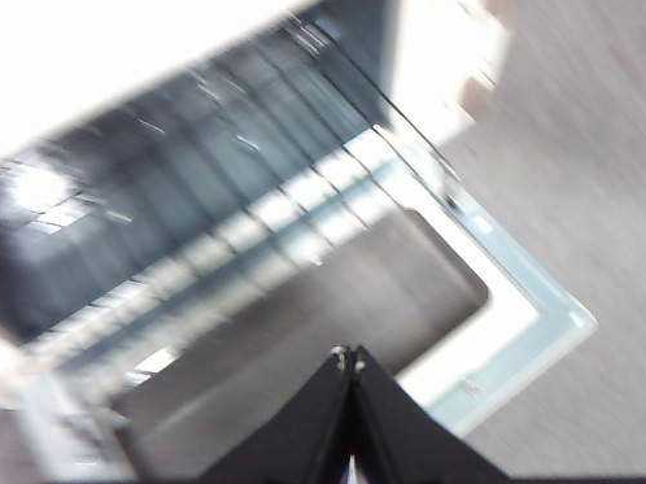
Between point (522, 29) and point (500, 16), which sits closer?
point (500, 16)

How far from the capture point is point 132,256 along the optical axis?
0.38m

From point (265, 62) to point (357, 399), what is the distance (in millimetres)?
366

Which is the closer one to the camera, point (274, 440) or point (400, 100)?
point (274, 440)

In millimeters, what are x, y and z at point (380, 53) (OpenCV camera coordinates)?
(32, -105, 330)

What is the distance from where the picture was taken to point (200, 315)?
1.286 ft

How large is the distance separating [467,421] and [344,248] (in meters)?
0.15

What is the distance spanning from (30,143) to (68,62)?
0.03 m

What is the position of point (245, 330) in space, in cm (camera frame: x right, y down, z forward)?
(-5.0, 5.8, 38.6)

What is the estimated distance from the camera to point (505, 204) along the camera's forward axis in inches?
16.34

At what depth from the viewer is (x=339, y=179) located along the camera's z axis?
37.7 centimetres

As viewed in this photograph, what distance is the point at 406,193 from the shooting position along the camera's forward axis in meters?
0.42

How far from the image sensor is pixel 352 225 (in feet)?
1.36

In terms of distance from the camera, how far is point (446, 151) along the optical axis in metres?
0.44

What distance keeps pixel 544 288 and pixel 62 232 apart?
0.30 meters

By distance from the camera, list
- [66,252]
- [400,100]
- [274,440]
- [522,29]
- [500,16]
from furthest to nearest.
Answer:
1. [522,29]
2. [66,252]
3. [400,100]
4. [500,16]
5. [274,440]

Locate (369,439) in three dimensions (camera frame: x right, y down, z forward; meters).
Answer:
(0.008, 0.033, 0.097)

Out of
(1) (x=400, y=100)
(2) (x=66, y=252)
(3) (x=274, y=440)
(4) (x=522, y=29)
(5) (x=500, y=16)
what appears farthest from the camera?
(4) (x=522, y=29)

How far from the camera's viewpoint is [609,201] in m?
0.41

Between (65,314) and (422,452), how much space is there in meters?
0.31

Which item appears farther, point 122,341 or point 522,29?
point 522,29

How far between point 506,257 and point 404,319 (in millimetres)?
79

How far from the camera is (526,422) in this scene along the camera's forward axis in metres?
0.35
